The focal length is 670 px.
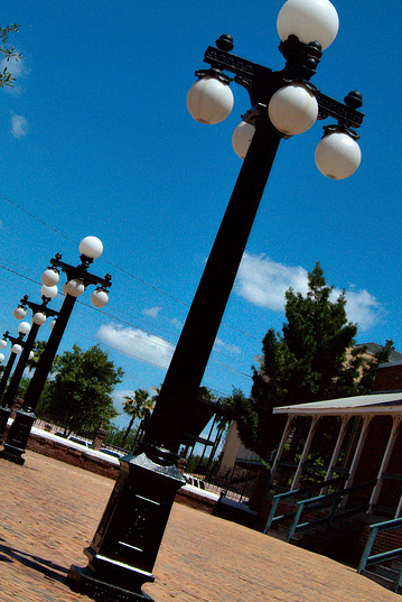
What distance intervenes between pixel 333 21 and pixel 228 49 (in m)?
0.79

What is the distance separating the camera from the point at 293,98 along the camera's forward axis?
4524 millimetres

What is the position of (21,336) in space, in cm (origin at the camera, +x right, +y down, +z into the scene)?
(-653, 131, 2441)

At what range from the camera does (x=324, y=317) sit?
3169cm

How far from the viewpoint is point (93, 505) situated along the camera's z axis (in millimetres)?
9892

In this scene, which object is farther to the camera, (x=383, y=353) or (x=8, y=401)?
(x=383, y=353)

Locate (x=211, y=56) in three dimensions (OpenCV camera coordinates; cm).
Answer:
(7, -180, 498)

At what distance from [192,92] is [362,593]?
7533 millimetres

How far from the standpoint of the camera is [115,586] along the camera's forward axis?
407 centimetres

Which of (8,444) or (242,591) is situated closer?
(242,591)

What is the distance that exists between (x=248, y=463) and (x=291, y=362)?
11216 mm

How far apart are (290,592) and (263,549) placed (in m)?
4.25

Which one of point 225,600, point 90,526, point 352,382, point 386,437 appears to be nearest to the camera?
point 225,600

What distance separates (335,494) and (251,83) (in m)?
13.1

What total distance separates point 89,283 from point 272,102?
25.7 ft

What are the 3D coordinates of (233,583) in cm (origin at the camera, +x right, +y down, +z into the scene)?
(34, 298, 709)

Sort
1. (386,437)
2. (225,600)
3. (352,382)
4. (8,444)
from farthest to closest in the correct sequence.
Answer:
1. (352,382)
2. (386,437)
3. (8,444)
4. (225,600)

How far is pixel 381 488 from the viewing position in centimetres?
1722

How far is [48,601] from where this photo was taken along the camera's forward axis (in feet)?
12.0

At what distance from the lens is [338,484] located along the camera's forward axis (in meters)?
20.5

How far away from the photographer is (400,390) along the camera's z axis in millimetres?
21463

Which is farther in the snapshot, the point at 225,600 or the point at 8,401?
the point at 8,401

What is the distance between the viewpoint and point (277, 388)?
30342 mm
